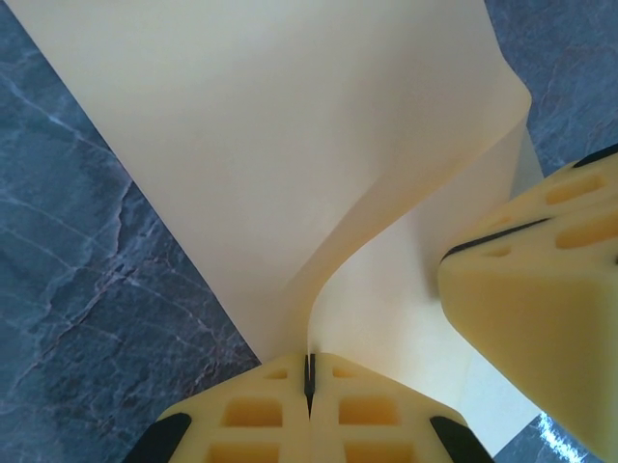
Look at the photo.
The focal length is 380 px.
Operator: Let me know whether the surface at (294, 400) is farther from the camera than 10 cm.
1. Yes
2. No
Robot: 2
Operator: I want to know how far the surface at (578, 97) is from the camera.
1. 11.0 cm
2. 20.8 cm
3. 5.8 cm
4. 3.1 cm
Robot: 1
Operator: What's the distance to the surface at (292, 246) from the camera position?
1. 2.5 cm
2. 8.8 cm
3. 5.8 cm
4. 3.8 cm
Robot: 2
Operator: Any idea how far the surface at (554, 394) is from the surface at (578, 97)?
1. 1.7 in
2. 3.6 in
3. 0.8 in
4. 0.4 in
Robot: 2
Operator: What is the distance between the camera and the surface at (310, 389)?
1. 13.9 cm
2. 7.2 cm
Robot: 2
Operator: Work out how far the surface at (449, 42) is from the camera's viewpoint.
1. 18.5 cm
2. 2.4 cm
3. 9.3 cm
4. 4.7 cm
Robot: 3
